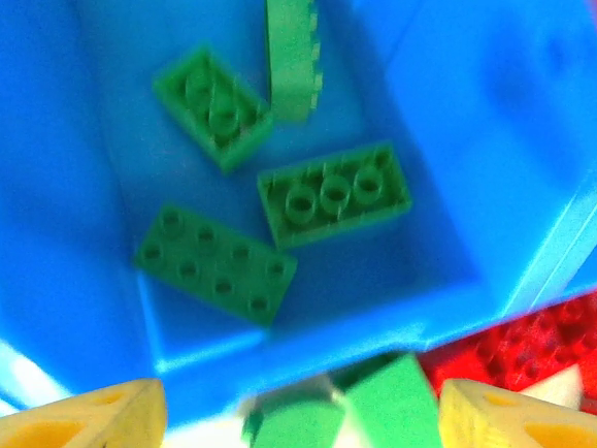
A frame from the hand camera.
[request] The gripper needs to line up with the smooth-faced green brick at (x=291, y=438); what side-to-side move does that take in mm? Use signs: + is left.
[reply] 4
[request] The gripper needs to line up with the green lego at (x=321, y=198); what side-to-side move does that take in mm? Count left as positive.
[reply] -8
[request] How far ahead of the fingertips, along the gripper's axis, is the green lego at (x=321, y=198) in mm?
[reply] 100
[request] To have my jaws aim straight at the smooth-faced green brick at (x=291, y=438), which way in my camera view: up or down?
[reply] down
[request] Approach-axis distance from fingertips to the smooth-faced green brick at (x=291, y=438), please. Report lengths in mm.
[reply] 30
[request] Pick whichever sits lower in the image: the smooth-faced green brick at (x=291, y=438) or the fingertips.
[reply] the smooth-faced green brick at (x=291, y=438)
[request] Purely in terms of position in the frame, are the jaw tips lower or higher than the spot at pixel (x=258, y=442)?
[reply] higher
